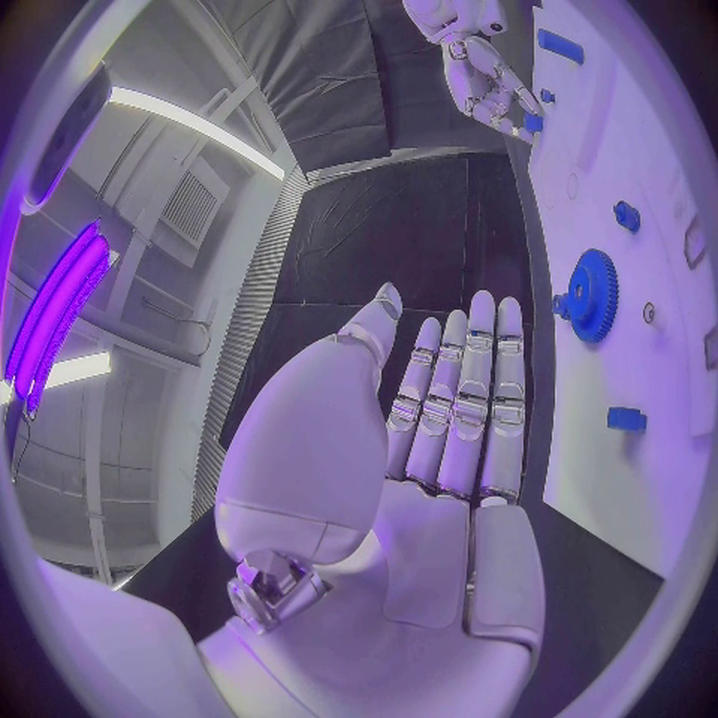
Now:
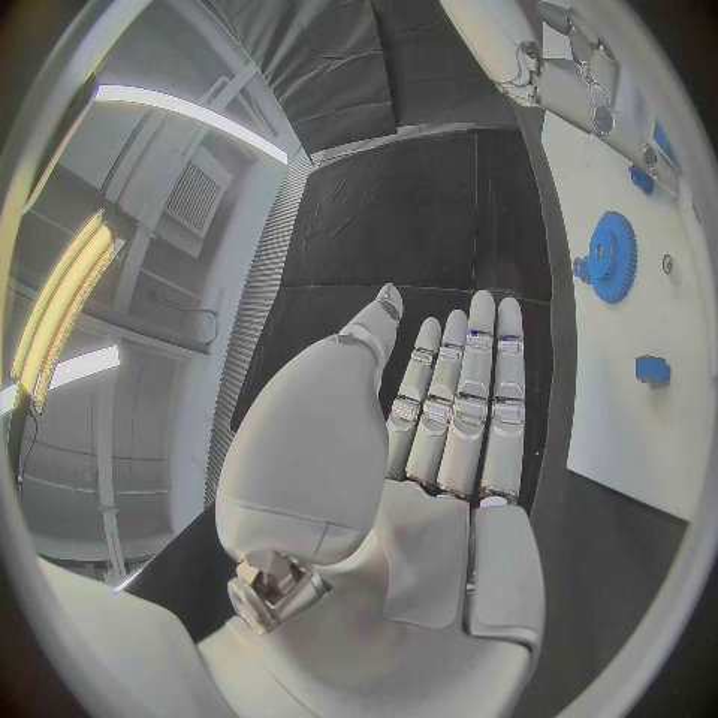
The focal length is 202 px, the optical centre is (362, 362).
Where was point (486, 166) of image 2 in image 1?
[477, 190]
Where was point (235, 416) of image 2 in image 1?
[224, 430]
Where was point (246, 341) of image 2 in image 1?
[237, 356]
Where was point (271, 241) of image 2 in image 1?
[265, 257]
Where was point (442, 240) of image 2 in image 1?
[431, 262]
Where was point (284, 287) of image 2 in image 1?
[277, 304]
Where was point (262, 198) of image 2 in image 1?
[258, 213]
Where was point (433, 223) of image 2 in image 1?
[423, 245]
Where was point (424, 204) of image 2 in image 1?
[415, 226]
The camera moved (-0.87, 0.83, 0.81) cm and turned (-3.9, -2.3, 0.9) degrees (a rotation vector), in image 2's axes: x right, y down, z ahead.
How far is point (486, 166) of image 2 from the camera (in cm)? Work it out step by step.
In image 1: (477, 190)
Lens distortion: too large to triangulate
Depth: about 60.1 cm
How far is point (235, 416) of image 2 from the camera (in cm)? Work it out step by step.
In image 1: (224, 430)
Lens distortion: too large to triangulate
Depth: about 100.0 cm
